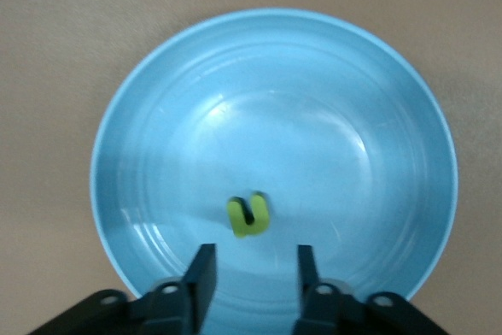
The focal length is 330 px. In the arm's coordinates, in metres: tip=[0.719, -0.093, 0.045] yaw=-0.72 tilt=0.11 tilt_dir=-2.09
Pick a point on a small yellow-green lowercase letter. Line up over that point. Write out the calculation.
Small yellow-green lowercase letter: at (248, 214)
Going straight down, the gripper lands at: (257, 236)
Offset right in the image ≈ -0.005 m
Offset up in the image ≈ 0.015 m
Image right, in the arm's axes = (cos(yaw), sin(yaw)) = (cos(-0.72), sin(-0.72)) = (0.752, -0.659)
Image up, in the arm's axes = (-sin(yaw), cos(yaw)) = (0.659, 0.752)
Move = offset right × image right + offset up × image up = -0.005 × (0.752, -0.659) + 0.015 × (0.659, 0.752) = (0.006, 0.015) m
Target = tip + move = (0.719, -0.093) + (0.006, 0.015) = (0.725, -0.078) m
Length of the move = √(0.006² + 0.015²) = 0.016 m
Lined up before moving (within 0.02 m)? 0.016 < 0.02, so yes
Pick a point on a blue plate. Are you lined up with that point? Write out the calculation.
Blue plate: at (273, 86)
Going straight down, the gripper lands at: (257, 236)
Offset right in the image ≈ 0.012 m
Offset up in the image ≈ 0.091 m
Image right, in the arm's axes = (cos(yaw), sin(yaw)) = (cos(-0.72), sin(-0.72)) = (0.752, -0.659)
Image up, in the arm's axes = (-sin(yaw), cos(yaw)) = (0.659, 0.752)
Move = offset right × image right + offset up × image up = 0.012 × (0.752, -0.659) + 0.091 × (0.659, 0.752) = (0.069, 0.061) m
Target = tip + move = (0.719, -0.093) + (0.069, 0.061) = (0.788, -0.032) m
Length of the move = √(0.069² + 0.061²) = 0.092 m
Lined up (within 0.02 m)? 0.092 ≥ 0.02, so no
